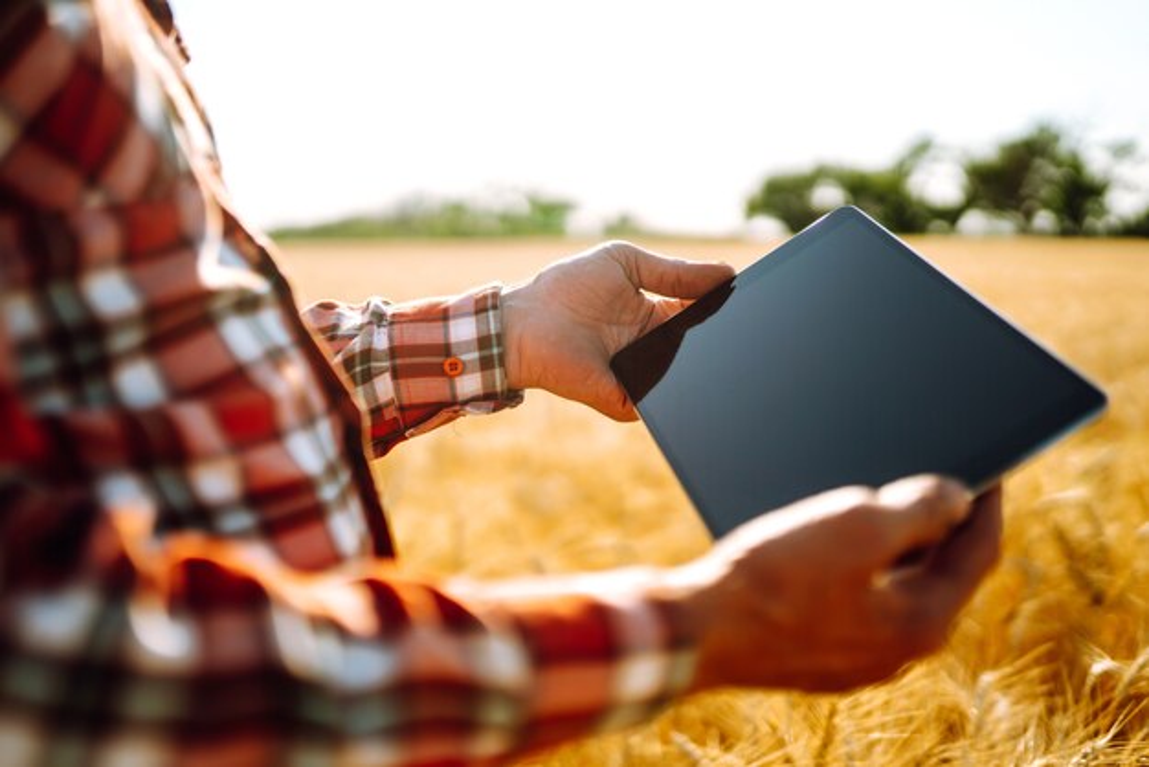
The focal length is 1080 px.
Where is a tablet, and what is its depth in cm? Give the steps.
Pixel: (843, 377)
Endpoints: (623, 384), (1093, 384)
Size in the image = 1093 - 623 = 470 px
Physical size ≈ 24.0 cm
Depth = focal length × physical size / size in the image = 1080 × 24.0 / 470 = 55.1 cm
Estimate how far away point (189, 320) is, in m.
0.413
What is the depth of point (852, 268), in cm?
59.9
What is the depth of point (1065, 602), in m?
0.768
